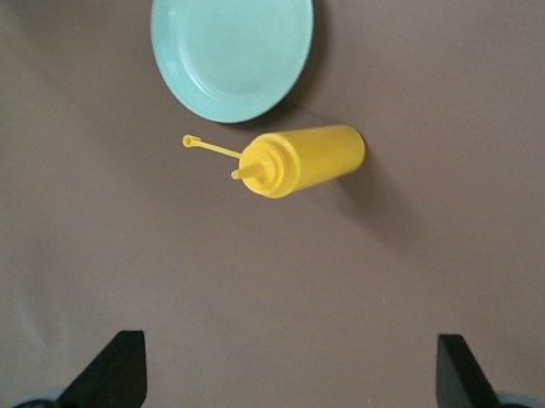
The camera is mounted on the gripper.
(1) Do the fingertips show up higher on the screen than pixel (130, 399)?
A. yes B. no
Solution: A. yes
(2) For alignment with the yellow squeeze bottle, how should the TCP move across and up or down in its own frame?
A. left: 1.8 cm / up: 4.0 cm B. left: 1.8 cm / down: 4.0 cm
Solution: A. left: 1.8 cm / up: 4.0 cm
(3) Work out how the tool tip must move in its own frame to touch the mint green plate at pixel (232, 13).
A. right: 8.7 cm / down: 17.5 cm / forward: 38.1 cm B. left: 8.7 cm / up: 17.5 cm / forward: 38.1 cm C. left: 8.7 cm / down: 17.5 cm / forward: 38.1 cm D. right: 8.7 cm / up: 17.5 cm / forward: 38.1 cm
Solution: B. left: 8.7 cm / up: 17.5 cm / forward: 38.1 cm
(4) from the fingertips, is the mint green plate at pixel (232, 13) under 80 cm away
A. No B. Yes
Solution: B. Yes
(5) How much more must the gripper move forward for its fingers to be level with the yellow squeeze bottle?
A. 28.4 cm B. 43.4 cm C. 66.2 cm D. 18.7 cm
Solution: D. 18.7 cm
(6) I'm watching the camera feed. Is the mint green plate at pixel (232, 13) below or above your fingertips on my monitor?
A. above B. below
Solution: A. above
